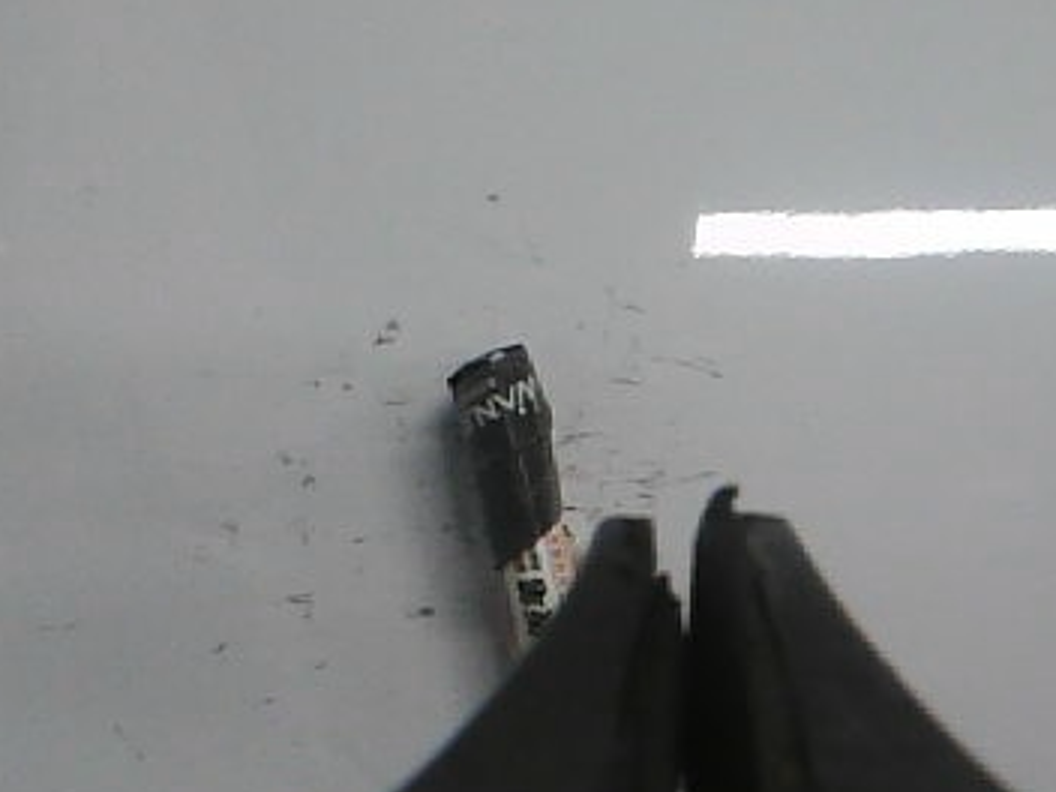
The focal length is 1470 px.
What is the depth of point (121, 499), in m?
0.352
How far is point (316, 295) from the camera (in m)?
0.354
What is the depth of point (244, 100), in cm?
35.3
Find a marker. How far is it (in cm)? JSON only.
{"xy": [502, 406], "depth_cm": 33.0}
